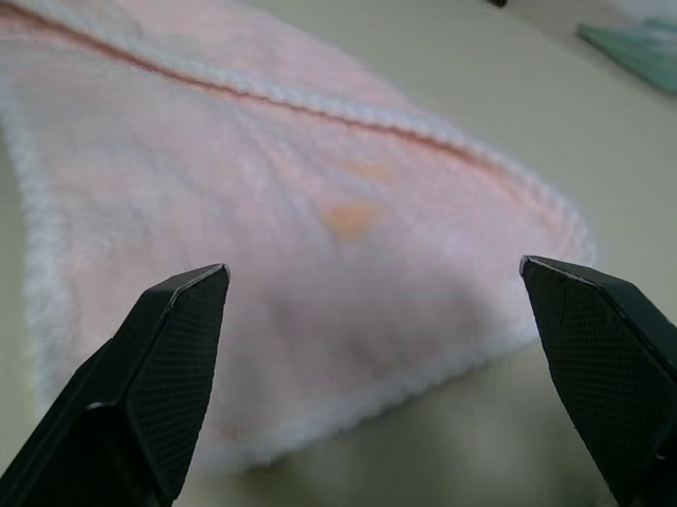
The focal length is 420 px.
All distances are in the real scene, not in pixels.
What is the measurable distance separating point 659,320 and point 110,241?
0.512 ft

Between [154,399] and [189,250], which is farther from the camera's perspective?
[189,250]

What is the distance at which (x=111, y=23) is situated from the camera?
9.24 inches

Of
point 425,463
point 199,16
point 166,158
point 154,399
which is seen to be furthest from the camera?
point 199,16

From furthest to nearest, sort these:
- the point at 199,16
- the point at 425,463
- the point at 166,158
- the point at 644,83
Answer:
the point at 644,83 → the point at 199,16 → the point at 166,158 → the point at 425,463

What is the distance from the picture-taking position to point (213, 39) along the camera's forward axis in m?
0.252

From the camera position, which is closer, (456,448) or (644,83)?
(456,448)

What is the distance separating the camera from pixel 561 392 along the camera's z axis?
85mm

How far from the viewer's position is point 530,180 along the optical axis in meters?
0.235

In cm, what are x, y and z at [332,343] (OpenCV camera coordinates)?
(0.0, 3.2, 14.5)

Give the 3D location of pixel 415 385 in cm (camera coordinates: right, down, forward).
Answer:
(2.8, 4.6, 14.4)

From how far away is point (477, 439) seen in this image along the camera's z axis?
136 millimetres

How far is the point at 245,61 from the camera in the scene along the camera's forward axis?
0.804 ft

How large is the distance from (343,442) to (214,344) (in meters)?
0.059

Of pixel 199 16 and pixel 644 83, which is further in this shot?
pixel 644 83

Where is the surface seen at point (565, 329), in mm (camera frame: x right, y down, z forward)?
(47, 15, 84)

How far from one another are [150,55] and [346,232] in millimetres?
152

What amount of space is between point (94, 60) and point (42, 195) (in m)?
0.097

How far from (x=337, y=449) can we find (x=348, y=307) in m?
0.050

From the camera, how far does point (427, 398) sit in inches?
5.59

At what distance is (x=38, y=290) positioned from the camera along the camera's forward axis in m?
0.134

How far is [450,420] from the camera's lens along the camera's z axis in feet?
0.456
